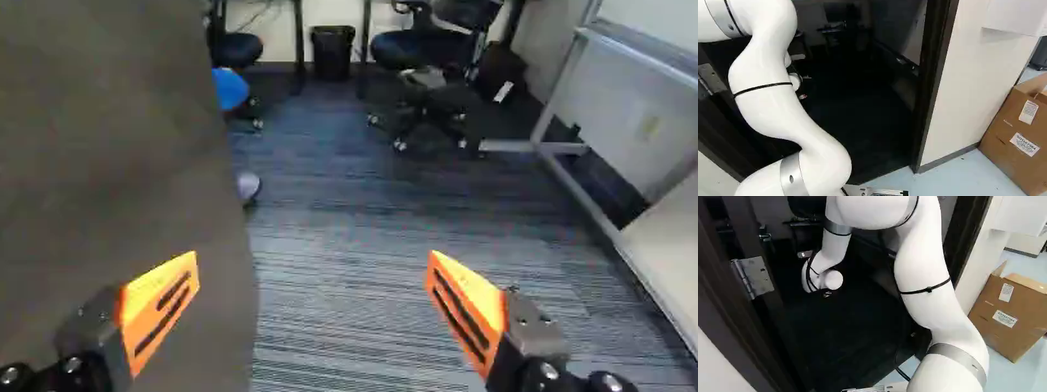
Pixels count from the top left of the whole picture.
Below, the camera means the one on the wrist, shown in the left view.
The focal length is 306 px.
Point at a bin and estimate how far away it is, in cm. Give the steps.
Pixel: (332, 52)
Edge pixels: (313, 53), (350, 53)
Size in the image = 350 - 313 = 37 px
Actual size ≈ 31.6 cm
Depth = focal length · actual size / size in the image = 306 · 31.6 / 37 = 261.3 cm
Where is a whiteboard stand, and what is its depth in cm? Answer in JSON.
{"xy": [584, 198], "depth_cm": 126.9}
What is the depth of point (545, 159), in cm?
151.1
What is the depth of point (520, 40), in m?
2.293
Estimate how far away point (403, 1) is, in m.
1.705
